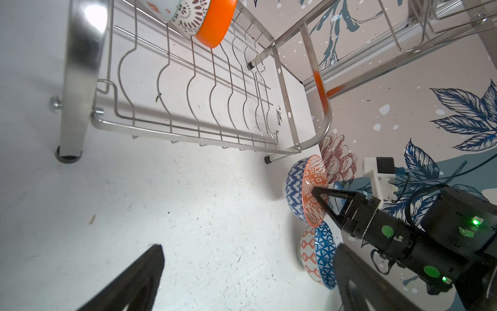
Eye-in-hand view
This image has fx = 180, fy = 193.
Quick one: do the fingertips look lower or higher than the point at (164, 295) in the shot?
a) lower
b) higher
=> b
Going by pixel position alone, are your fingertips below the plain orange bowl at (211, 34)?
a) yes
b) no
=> a
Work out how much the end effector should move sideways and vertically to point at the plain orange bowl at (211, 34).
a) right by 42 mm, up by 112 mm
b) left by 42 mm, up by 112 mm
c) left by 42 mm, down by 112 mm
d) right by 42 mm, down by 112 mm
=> b
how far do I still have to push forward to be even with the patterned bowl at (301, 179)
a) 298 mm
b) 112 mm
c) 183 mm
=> c
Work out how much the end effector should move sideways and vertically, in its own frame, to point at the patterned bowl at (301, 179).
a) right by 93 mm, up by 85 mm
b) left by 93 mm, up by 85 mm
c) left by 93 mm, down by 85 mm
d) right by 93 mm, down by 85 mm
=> d
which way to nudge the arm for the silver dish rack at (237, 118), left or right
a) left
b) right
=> a
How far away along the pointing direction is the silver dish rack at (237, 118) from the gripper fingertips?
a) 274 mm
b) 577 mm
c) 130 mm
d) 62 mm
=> a
